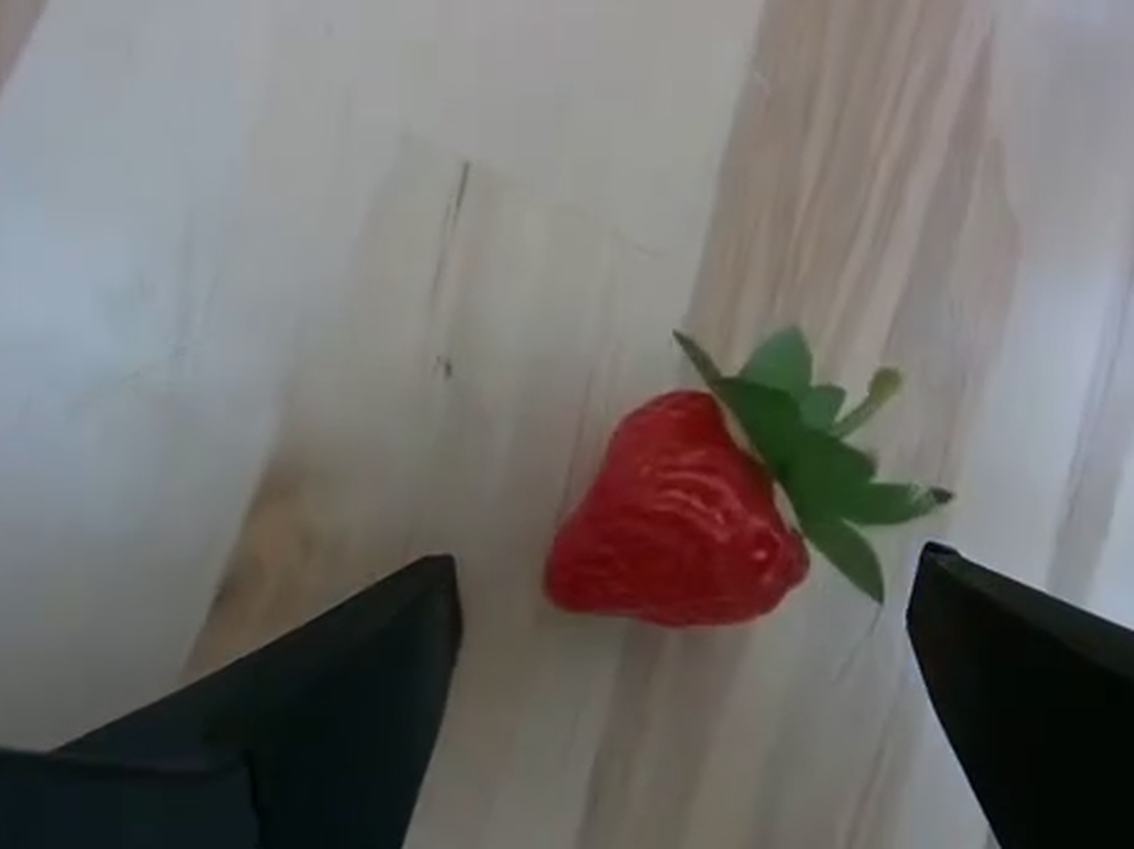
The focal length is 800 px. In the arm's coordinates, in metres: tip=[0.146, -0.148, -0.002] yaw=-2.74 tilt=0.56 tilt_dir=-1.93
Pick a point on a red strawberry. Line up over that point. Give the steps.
Red strawberry: pixel (681, 514)
Going straight down, the gripper lands at: (666, 585)
Offset right in the picture ≈ 0.001 m
Offset up in the picture ≈ 0.010 m
Picture right, in the arm's axes = (cos(yaw), sin(yaw)) = (cos(-2.74), sin(-2.74)) = (-0.920, -0.391)
Picture up, in the arm's axes = (-sin(yaw), cos(yaw)) = (0.391, -0.920)
Move = offset right × picture right + offset up × picture up = 0.001 × (-0.920, -0.391) + 0.010 × (0.391, -0.920) = (0.003, -0.010) m
Goal = tip + move = (0.146, -0.148) + (0.003, -0.010) = (0.149, -0.158) m
Length of the move = √(0.003² + (-0.010)²) = 0.010 m
Lined up before the move (within 0.02 m)? 0.010 < 0.02, so yes
